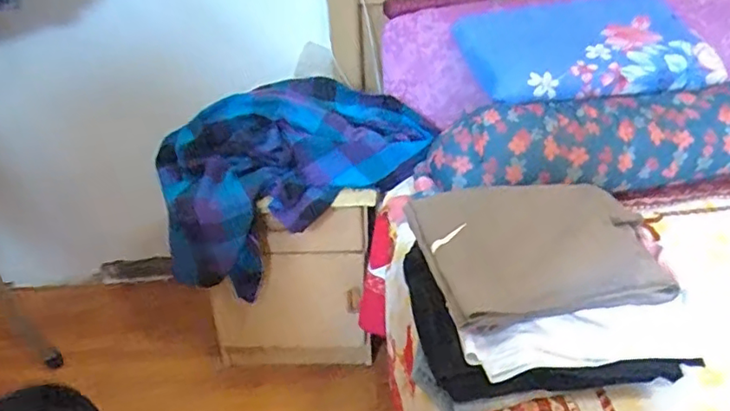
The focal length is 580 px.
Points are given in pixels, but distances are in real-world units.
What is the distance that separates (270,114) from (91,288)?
35.64 inches

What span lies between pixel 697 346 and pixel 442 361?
328 mm

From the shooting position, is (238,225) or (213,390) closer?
(238,225)

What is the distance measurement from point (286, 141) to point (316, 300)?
1.239 ft

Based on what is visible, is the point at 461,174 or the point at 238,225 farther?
the point at 238,225

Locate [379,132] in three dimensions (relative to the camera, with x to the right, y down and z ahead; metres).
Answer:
(0.029, -0.148, 1.167)

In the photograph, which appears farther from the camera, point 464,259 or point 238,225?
point 238,225

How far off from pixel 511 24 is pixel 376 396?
0.891m

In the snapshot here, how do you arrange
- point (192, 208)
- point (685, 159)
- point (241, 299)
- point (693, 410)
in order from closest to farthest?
1. point (693, 410)
2. point (685, 159)
3. point (192, 208)
4. point (241, 299)

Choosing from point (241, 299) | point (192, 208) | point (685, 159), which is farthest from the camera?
point (241, 299)

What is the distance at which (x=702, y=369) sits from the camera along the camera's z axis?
69.9 cm

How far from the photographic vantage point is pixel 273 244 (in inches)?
46.32

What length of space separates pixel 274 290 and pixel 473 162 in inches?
21.64

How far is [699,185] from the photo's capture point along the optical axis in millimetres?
1065

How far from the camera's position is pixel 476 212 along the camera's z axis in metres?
0.824

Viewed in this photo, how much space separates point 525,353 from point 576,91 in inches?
22.27

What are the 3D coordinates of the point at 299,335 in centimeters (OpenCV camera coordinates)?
(-15.5, 31.0, 136.8)

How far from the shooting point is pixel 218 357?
4.718 feet

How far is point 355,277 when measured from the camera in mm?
1257

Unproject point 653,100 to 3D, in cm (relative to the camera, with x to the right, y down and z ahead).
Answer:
(51.9, -19.0, 103.7)

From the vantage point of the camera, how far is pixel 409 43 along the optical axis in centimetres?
124.0

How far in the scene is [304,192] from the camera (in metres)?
1.139

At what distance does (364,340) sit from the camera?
4.464 feet
